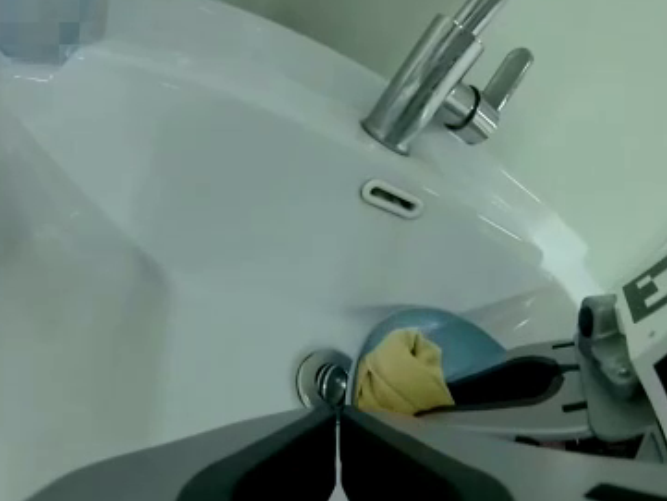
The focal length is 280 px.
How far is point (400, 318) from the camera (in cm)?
25.3
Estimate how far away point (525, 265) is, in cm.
27.8
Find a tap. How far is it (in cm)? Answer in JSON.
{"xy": [429, 87], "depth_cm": 18.3}
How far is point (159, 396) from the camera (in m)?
0.144
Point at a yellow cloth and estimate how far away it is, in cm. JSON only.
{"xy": [400, 378], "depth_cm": 16.9}
